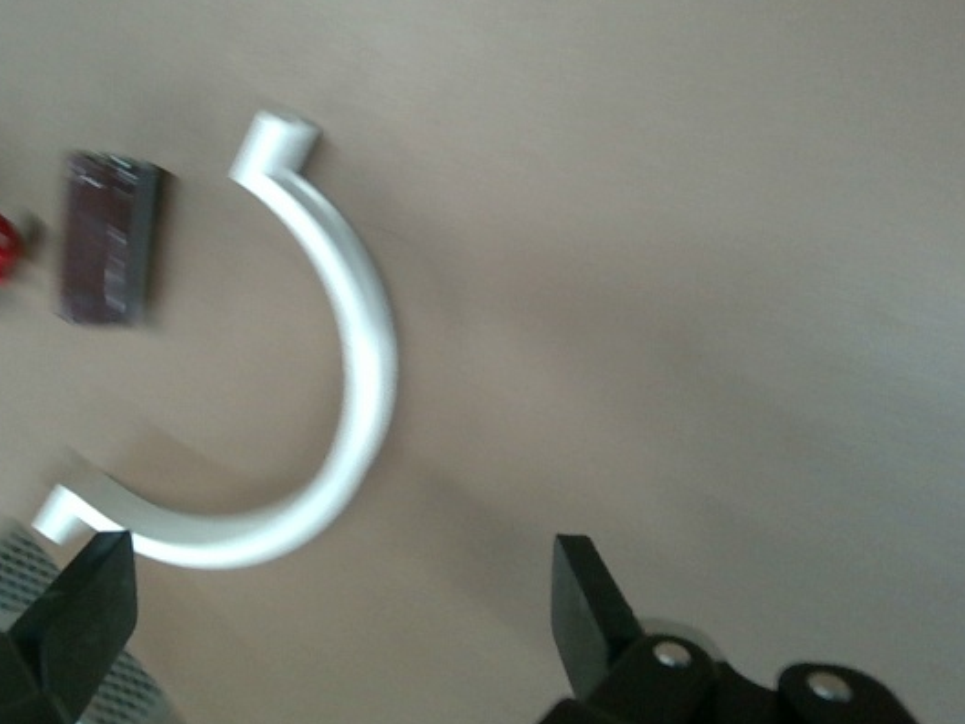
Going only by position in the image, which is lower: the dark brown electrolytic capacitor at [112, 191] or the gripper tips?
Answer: The gripper tips
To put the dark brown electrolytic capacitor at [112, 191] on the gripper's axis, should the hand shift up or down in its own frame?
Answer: up
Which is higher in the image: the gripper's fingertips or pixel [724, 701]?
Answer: The gripper's fingertips
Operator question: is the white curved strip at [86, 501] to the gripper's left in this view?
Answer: Yes
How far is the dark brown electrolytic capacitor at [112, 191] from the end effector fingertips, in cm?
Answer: 16.3
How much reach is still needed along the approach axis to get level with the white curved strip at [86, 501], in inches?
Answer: 4.6
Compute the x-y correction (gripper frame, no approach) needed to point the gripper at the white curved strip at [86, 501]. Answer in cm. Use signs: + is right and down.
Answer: (-11.1, 2.8)
